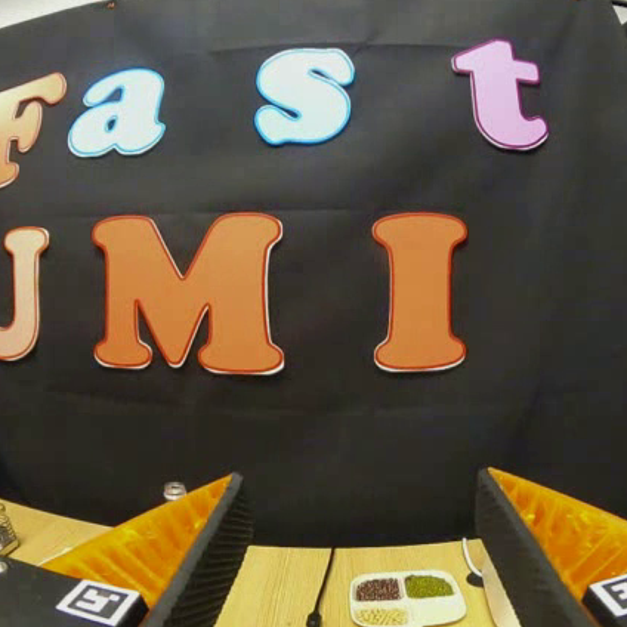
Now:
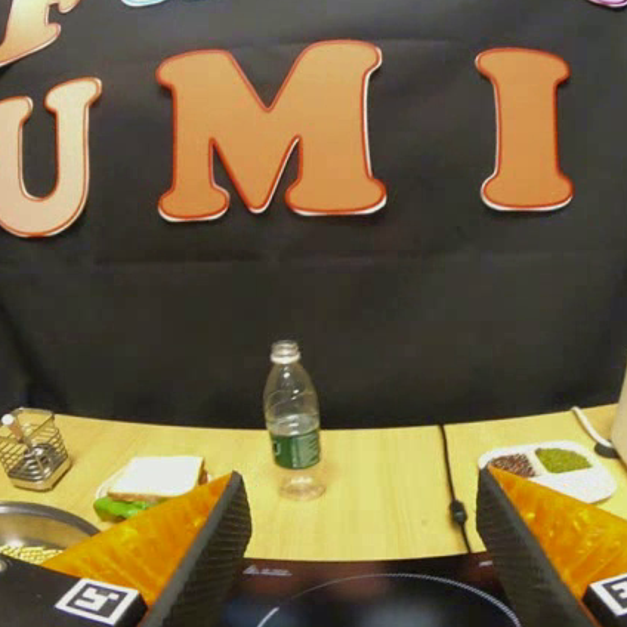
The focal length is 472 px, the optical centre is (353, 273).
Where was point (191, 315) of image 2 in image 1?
[122, 442]
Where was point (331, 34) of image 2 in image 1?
[242, 203]
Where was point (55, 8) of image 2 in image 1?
[15, 144]
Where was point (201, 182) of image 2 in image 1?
[128, 336]
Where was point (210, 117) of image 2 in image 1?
[135, 280]
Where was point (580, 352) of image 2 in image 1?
[472, 491]
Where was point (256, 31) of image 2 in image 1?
[178, 196]
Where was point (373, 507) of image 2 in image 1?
[251, 608]
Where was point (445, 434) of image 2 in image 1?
[334, 556]
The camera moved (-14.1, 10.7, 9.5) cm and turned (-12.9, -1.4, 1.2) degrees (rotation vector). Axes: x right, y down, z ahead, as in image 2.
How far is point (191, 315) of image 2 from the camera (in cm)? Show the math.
Same point in image 1: (122, 442)
Lens distortion: too large to triangulate
Depth by eye ~ 69.6 cm
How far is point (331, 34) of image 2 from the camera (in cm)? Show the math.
Same point in image 1: (242, 203)
Lens distortion: too large to triangulate
Depth by eye ~ 63.1 cm
